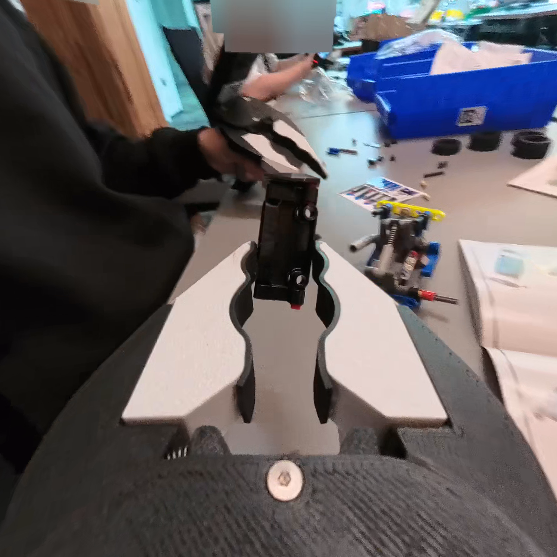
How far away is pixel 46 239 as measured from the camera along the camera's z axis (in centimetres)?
25.1

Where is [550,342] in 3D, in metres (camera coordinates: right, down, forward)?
(0.180, 0.042, 0.196)

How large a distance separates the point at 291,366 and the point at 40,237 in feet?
0.742

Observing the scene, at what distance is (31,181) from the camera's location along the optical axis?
0.253 metres

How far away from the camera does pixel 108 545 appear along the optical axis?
44mm

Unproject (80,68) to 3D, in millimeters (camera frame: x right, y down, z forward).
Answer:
(-480, -512, 730)

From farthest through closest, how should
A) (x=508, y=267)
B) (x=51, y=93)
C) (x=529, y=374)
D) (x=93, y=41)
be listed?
1. (x=93, y=41)
2. (x=51, y=93)
3. (x=508, y=267)
4. (x=529, y=374)

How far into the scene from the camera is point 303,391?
203 mm

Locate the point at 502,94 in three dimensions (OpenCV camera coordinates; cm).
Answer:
(37.9, -31.0, 49.1)

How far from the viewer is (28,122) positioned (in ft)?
0.825

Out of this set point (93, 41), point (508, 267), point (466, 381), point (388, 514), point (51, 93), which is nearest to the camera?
point (388, 514)

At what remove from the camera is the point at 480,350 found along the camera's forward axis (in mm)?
207

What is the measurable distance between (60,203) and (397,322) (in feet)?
1.009

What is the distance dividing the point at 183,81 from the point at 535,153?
18.186ft

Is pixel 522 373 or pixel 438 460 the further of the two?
pixel 522 373

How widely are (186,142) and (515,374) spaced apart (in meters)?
0.430

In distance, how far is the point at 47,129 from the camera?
0.264 metres

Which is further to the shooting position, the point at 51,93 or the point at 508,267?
the point at 51,93

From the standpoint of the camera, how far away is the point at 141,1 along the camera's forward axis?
3.979 m

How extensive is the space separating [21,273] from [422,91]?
608 mm

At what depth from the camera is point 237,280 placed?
104 mm

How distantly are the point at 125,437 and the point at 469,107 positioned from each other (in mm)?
669

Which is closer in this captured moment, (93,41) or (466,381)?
(466,381)
